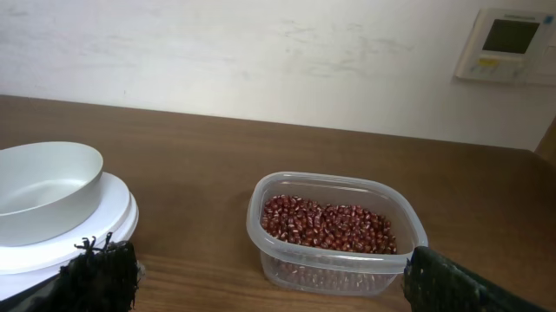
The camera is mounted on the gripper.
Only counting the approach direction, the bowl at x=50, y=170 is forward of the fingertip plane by 19.9 cm.
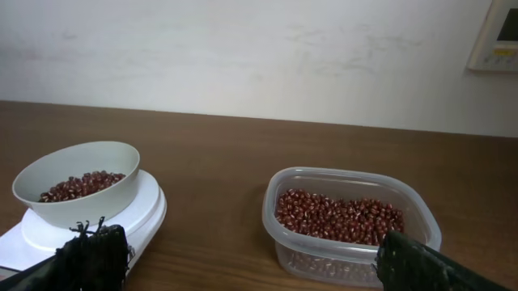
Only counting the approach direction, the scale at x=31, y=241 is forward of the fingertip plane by 12.4 cm.
